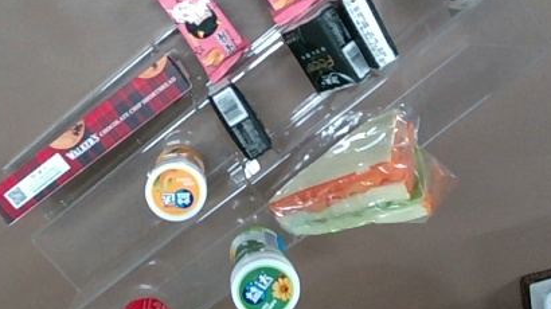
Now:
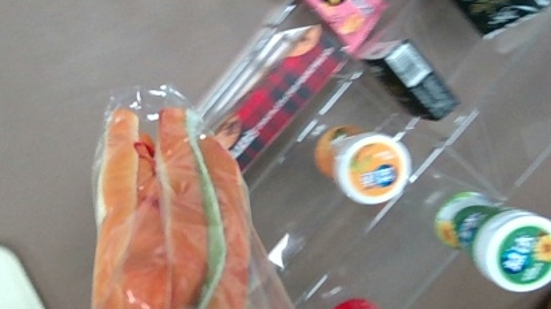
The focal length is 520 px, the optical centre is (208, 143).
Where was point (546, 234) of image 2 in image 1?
[285, 277]
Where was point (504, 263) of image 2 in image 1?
[246, 294]
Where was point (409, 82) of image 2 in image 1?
[230, 122]
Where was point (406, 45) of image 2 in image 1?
[229, 88]
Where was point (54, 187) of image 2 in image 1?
out of view
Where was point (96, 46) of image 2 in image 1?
[0, 30]
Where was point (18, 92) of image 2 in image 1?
out of view
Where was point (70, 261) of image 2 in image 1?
out of view
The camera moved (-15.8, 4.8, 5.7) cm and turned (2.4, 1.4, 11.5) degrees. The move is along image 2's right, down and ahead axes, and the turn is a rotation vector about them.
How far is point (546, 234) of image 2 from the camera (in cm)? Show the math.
In image 1: (285, 277)
Lens distortion: small
Corrected for the turn = (285, 277) rotated by (-2.4, -1.4, -11.5) degrees = (300, 283)
Disparity in x = 300 - 546 = -246 px
Pixels from centre = 300 - 208 = 92 px
Depth = (focal length * move right - pixels from centre * move ahead) / disparity = (520 * (-15.8) - 92 * 5.7) / (-246) = (-8216 - 524.4) / (-246) = -8740.4 / (-246) = 35.5 cm
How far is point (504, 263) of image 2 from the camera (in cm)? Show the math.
In image 1: (246, 294)
Lens distortion: small
Corrected for the turn = (246, 294) rotated by (-2.4, -1.4, -11.5) degrees = (266, 308)
Disparity in x = 266 - 504 = -238 px
Pixels from centre = 266 - 208 = 58 px
Depth = (focal length * move right - pixels from centre * move ahead) / disparity = (520 * (-15.8) - 58 * 5.7) / (-238) = (-8216 - 330.6) / (-238) = -8546.6 / (-238) = 35.9 cm
